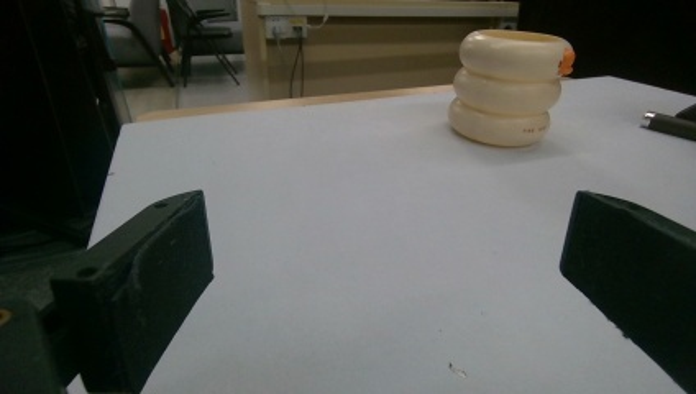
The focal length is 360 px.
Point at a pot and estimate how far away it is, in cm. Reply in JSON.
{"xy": [508, 86], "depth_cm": 32.9}
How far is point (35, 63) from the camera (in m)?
1.00
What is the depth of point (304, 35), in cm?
148.9
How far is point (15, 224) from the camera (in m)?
1.18
